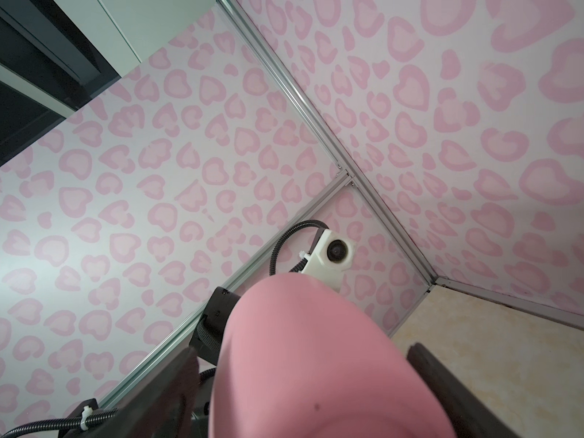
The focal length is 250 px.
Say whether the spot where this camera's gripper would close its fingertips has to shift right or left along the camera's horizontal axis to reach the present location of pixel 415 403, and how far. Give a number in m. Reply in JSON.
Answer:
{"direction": "right", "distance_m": 0.027}

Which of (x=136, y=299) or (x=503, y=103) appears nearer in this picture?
(x=503, y=103)

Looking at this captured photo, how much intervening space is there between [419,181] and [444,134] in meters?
0.138

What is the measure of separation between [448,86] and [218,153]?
0.527 meters

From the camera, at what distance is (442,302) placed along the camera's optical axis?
61.9cm

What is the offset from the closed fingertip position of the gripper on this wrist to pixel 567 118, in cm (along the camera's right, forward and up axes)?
(31.1, 17.5, 15.8)

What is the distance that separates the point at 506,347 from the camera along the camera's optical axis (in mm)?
436

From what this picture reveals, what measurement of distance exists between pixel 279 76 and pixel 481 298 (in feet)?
2.401

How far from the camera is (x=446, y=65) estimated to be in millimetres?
340

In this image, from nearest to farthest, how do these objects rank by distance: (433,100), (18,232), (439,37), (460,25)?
(460,25), (439,37), (433,100), (18,232)

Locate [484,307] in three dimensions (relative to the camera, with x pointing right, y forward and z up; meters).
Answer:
(0.426, 0.528, -0.183)

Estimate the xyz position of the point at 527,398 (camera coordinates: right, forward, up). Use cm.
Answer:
(36.3, 36.3, -25.9)

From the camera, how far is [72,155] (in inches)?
24.07

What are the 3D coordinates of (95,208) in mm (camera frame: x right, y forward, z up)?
(-482, 618, 24)

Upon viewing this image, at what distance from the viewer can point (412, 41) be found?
1.176 ft

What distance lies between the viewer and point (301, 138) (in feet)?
2.284

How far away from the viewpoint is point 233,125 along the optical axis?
67.0 cm

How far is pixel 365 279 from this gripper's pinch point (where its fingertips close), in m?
0.683

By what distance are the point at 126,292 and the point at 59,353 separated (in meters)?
0.194

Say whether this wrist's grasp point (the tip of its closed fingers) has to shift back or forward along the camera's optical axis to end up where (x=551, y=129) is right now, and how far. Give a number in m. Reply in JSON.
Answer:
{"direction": "forward", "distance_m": 0.192}

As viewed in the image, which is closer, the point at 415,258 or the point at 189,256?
the point at 189,256

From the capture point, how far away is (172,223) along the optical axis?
64.4 cm

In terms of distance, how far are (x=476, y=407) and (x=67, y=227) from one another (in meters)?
0.804

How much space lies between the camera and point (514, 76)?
0.285 m

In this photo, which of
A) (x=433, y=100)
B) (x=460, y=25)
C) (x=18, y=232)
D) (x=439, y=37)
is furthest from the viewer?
(x=18, y=232)

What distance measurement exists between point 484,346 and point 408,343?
6.53 inches

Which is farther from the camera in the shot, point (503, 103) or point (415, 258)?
point (415, 258)
